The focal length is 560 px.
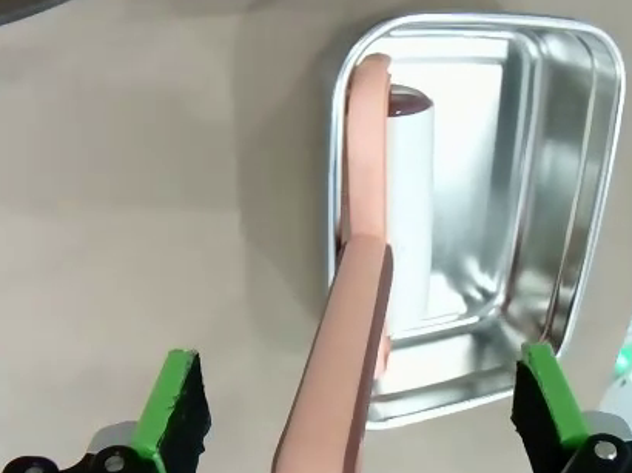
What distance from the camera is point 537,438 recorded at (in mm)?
115

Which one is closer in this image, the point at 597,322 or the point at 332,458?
the point at 332,458

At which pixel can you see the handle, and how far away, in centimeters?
(350, 338), 15.3 centimeters

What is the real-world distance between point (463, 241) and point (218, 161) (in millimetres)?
135

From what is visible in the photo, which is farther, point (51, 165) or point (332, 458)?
point (51, 165)

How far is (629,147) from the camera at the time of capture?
291 millimetres

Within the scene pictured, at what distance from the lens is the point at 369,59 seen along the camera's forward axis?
18.3 centimetres

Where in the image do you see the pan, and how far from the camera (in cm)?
(600,136), 21.9 cm

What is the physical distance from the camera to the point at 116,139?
0.223 metres

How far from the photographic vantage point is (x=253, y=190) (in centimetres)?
24.8

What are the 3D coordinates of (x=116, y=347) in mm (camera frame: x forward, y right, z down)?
(267, -101, 56)

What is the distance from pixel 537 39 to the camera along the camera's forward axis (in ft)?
0.757

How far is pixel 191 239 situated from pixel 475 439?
0.255 m

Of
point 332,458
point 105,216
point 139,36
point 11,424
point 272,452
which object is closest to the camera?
point 332,458

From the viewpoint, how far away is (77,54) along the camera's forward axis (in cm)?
20.3

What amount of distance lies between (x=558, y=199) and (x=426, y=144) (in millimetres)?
90

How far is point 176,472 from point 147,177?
0.488 feet

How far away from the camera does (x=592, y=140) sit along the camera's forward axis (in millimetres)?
224

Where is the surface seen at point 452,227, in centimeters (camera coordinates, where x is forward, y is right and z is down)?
(28.3, 7.0, -0.4)
